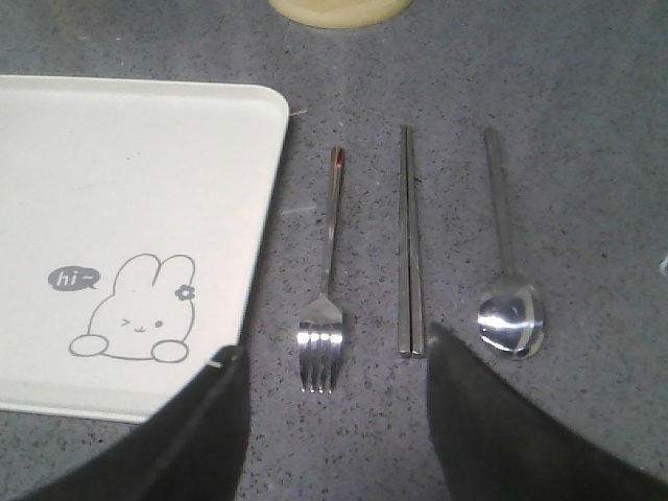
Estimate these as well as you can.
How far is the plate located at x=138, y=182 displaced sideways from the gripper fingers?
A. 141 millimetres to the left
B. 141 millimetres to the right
A
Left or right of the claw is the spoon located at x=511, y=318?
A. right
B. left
A
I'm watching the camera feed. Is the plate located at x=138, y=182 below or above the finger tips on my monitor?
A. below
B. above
B
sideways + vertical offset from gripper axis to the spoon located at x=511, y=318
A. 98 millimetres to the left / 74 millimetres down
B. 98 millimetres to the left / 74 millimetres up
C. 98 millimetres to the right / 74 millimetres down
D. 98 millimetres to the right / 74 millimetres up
C
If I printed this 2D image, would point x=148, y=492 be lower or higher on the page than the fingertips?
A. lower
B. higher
A
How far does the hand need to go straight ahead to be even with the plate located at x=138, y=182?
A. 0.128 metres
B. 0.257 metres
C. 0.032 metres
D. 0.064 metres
B
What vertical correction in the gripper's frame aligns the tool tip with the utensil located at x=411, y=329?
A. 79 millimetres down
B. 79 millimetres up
A
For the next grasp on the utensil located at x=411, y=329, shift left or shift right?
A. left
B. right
B
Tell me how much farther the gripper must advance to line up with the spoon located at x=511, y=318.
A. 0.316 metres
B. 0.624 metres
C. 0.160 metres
C
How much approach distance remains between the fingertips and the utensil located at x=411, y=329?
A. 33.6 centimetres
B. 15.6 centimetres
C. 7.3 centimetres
B
